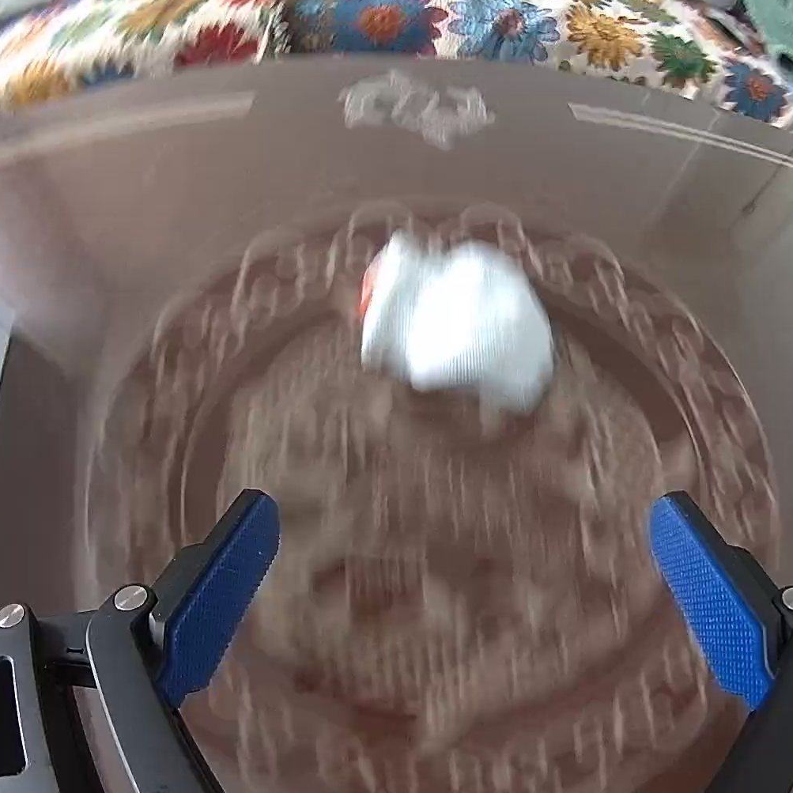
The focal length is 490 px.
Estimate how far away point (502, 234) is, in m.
0.285
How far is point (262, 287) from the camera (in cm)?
24.5
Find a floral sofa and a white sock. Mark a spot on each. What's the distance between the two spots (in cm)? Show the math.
Floral sofa: pixel (394, 11), depth ≈ 54.3 cm
White sock: pixel (457, 327), depth ≈ 20.6 cm
Difference across the image ≈ 47.8 cm
Depth difference = 54.3 - 20.6 = 33.7 cm
Straight-line distance = sqrt(difference across the image^2 + depth difference^2) = sqrt(47.8^2 + 33.7^2) = 58.5 cm
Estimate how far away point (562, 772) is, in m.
0.161
